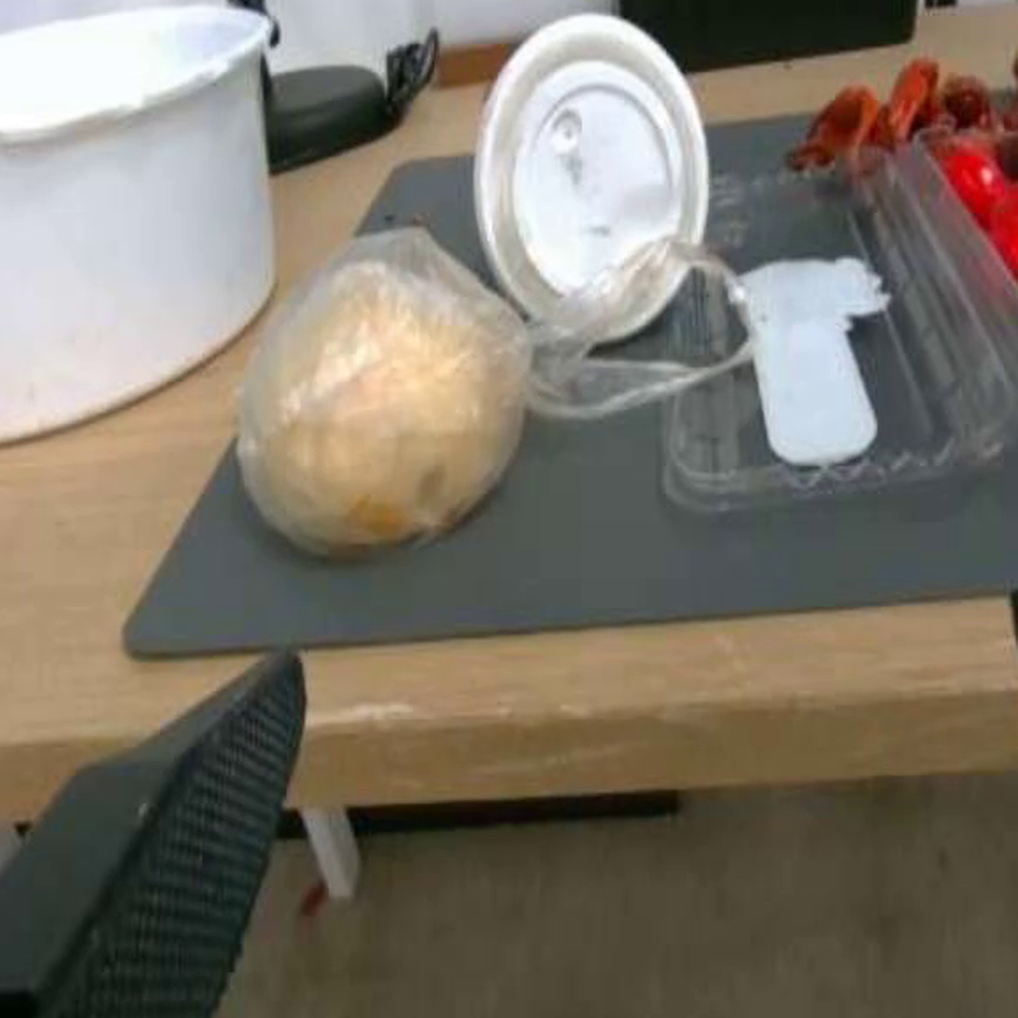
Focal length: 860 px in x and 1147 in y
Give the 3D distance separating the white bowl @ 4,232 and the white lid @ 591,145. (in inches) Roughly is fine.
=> 8 inches
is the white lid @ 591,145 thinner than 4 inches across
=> yes
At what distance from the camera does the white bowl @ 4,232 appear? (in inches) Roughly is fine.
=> 12 inches
